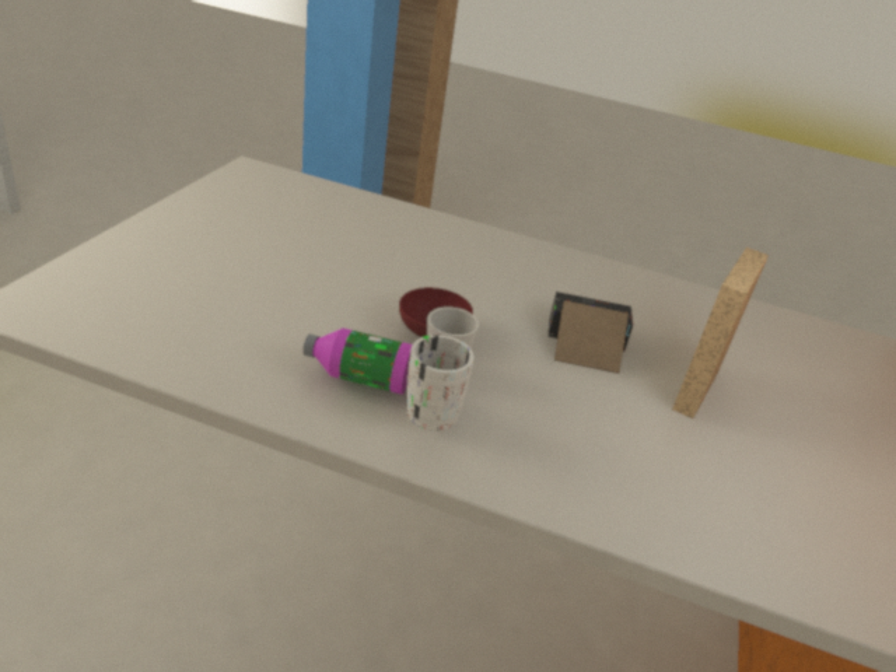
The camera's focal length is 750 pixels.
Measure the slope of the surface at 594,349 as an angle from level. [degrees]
~39 deg
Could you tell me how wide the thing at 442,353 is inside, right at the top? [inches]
~2.7 inches
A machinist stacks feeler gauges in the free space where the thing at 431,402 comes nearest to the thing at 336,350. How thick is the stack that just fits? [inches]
~0.3 inches
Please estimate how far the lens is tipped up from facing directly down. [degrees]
~56 deg
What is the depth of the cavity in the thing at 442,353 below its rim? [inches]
~3.6 inches
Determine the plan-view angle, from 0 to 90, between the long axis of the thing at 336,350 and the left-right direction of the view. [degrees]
~13 deg
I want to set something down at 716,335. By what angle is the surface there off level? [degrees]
~90 deg
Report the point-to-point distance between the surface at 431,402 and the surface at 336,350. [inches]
~5.7 inches
